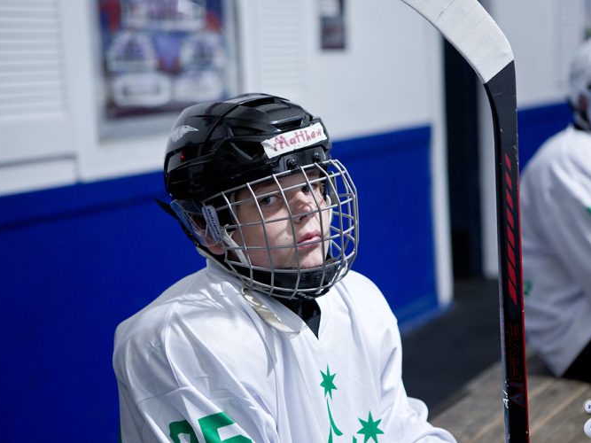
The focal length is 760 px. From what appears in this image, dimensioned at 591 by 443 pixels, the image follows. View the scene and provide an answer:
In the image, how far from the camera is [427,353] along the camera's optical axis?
387 cm

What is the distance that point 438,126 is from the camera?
14.6 ft

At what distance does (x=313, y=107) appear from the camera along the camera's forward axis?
3.53m

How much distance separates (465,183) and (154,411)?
14.2ft

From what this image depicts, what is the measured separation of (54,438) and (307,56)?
78.3 inches

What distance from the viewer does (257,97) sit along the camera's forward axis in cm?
138

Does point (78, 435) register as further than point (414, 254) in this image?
No

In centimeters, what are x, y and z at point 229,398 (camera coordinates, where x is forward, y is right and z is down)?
(122, -11, 29)

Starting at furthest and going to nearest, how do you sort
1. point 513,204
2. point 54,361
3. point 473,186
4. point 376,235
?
point 473,186 > point 376,235 > point 54,361 > point 513,204

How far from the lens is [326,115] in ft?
11.8

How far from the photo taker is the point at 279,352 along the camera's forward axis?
1303 mm

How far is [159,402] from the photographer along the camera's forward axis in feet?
3.96

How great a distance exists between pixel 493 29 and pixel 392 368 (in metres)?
0.71

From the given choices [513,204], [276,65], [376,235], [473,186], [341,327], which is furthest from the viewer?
[473,186]

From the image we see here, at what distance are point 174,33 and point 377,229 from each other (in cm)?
165

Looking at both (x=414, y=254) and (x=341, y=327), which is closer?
(x=341, y=327)

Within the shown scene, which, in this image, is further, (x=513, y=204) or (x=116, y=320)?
(x=116, y=320)

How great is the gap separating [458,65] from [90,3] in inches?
123

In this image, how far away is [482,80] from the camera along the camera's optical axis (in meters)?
1.06

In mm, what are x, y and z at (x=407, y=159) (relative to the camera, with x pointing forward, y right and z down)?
(4246, 628, -351)

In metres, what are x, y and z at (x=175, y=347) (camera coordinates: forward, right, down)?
(1.22, -0.19, 0.20)

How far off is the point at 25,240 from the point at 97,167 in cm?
39

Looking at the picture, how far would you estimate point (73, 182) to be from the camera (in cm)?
257
